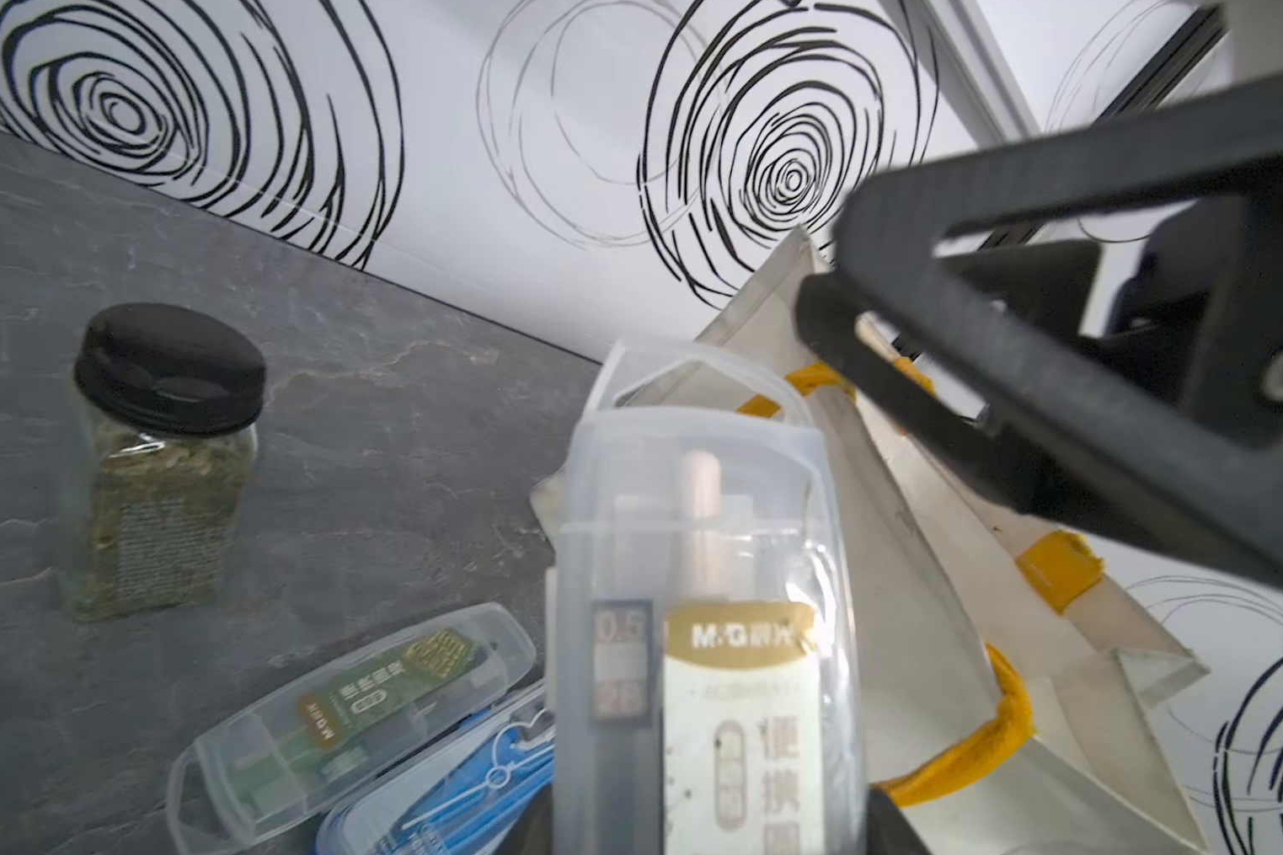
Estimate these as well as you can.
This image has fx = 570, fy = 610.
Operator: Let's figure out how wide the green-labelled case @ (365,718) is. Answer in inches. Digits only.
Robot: 1.8
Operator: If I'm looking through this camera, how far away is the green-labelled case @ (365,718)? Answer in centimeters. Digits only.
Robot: 22.0
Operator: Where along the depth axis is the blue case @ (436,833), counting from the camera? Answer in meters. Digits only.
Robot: 0.211
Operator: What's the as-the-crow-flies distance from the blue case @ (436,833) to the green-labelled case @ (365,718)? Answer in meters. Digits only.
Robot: 0.049
